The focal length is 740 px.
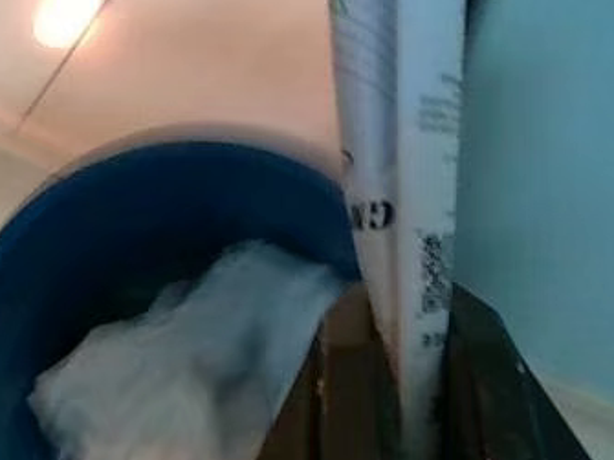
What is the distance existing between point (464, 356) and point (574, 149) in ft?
0.97

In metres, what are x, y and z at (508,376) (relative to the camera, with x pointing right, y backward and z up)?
(0.021, -0.076, -0.015)

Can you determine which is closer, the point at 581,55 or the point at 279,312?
the point at 581,55

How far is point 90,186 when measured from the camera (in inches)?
19.16

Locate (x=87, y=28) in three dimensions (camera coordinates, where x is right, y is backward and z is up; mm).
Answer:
(-255, -875, 235)

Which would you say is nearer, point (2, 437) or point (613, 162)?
point (613, 162)

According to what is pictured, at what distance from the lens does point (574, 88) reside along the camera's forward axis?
31.1 cm

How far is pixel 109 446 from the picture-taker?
19.81 inches

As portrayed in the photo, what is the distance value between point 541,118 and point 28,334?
355mm

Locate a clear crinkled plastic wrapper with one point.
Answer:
(389, 59)

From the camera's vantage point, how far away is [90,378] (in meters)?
0.52

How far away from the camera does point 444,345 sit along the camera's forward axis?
8.1 centimetres

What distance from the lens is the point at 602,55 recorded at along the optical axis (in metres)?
0.29

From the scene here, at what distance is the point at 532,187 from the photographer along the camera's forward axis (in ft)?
1.28

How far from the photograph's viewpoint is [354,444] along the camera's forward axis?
0.223 ft

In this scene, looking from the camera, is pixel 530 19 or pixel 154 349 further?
pixel 154 349

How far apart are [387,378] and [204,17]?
855 millimetres

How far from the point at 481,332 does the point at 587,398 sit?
625mm
